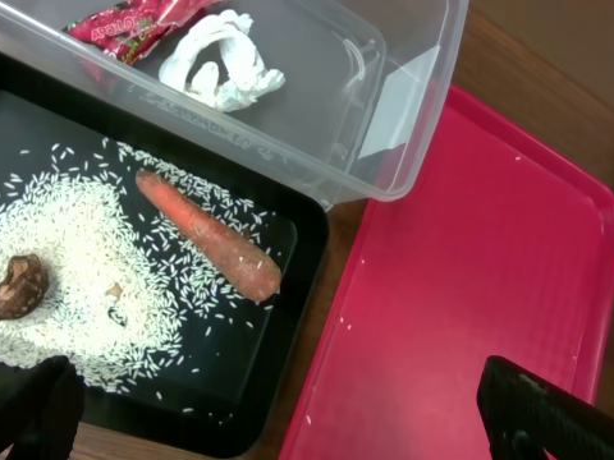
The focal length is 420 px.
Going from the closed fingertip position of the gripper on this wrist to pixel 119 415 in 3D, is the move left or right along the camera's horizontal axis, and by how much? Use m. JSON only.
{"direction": "left", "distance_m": 0.115}

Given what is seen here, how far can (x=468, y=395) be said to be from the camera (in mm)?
388

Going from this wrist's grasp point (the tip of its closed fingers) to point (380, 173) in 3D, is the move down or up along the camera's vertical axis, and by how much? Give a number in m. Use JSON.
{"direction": "up", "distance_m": 0.073}

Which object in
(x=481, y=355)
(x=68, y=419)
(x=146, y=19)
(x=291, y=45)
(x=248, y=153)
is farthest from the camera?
(x=481, y=355)

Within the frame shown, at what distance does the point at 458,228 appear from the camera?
0.404 meters

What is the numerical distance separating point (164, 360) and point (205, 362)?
0.030m

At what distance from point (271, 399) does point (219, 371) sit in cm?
4.8

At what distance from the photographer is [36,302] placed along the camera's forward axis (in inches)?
9.78

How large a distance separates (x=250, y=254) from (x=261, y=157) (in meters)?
0.069

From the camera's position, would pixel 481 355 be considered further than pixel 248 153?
Yes

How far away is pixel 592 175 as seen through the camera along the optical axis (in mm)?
489

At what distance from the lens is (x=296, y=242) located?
0.339 m

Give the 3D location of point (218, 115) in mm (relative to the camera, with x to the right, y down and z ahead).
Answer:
(-50, -64, 229)

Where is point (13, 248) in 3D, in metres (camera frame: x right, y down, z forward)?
(-0.195, 0.012, 0.262)

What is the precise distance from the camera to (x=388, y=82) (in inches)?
14.00

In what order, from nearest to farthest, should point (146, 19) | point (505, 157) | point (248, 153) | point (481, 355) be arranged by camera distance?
point (248, 153) < point (146, 19) < point (481, 355) < point (505, 157)

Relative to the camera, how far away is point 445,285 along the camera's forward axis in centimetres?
39.1

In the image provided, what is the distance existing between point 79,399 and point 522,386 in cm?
9.6

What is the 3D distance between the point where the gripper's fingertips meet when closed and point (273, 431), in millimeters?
251

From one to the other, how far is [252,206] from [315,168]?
101mm

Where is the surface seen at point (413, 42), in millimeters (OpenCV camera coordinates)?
(84, -149, 335)

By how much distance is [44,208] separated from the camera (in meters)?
0.272

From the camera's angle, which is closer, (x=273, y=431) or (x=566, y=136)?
(x=273, y=431)

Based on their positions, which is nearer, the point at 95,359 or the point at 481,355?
the point at 95,359

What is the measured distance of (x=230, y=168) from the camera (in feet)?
0.979

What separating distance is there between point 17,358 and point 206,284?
5.19 inches

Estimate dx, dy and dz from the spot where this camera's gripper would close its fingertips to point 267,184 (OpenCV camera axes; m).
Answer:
(-0.022, -0.067, 0.210)
